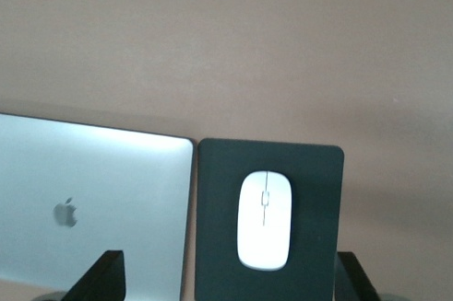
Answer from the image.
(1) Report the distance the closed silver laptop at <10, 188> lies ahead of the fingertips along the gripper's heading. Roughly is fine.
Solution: 27 centimeters
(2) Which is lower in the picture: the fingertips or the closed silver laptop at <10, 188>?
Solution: the fingertips
